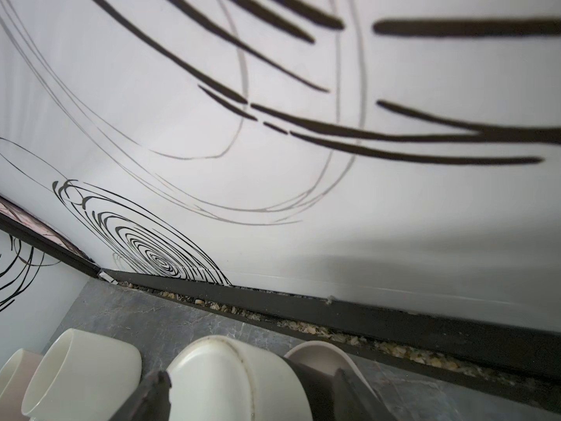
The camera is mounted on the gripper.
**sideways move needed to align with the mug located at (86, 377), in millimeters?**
left: 167mm

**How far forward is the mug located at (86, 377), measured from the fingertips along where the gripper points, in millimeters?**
118mm

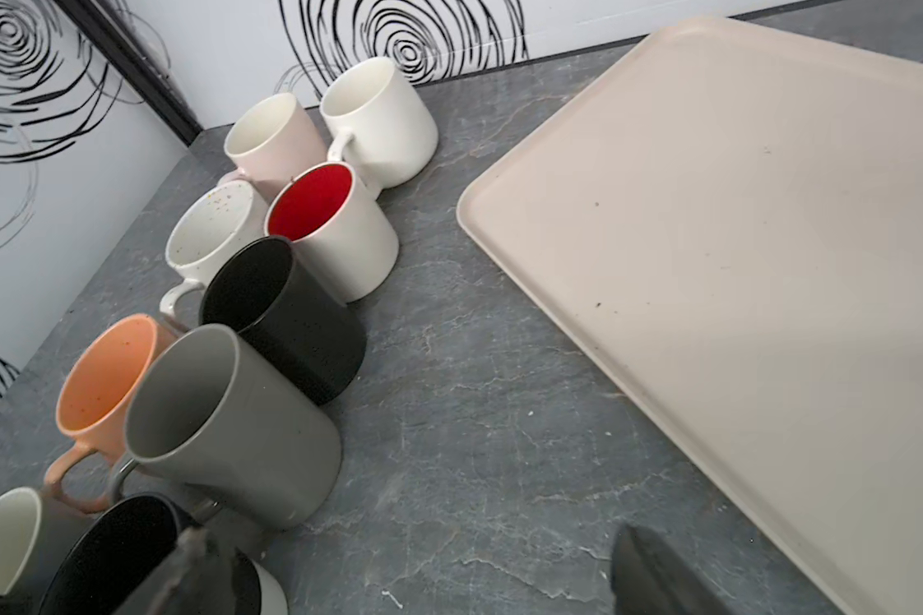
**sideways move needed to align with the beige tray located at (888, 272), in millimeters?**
right: 247mm

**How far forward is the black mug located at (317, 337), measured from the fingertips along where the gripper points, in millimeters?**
252mm

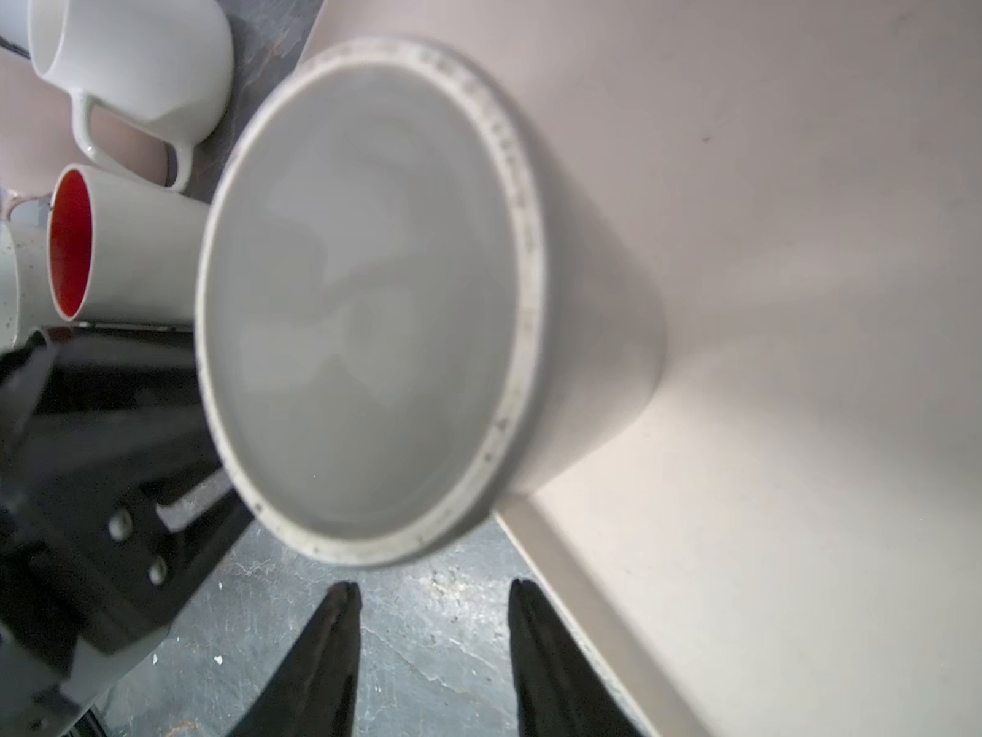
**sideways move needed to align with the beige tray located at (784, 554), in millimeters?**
right: 104mm

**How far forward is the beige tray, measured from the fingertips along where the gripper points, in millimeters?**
21mm

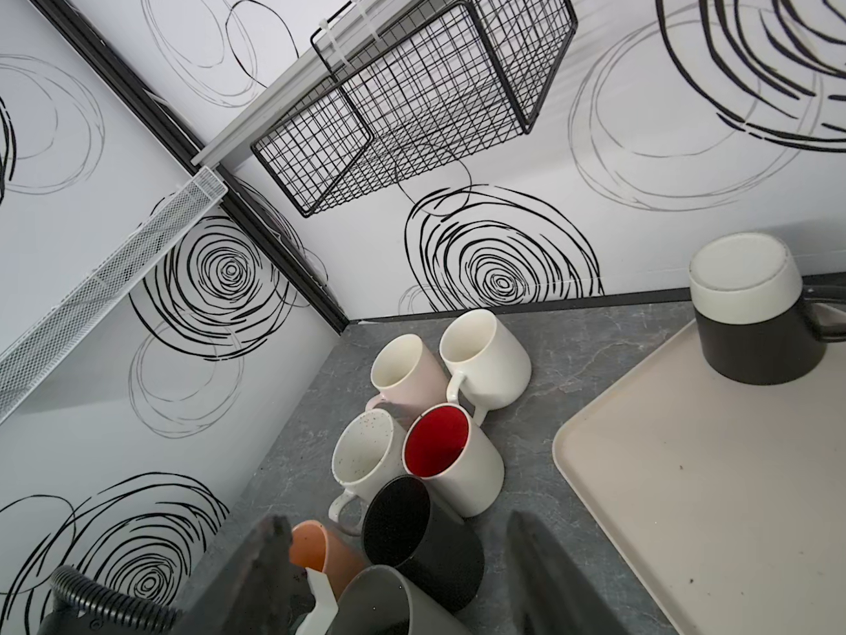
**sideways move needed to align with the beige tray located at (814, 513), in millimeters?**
right: 297mm

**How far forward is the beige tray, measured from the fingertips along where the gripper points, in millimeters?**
140mm

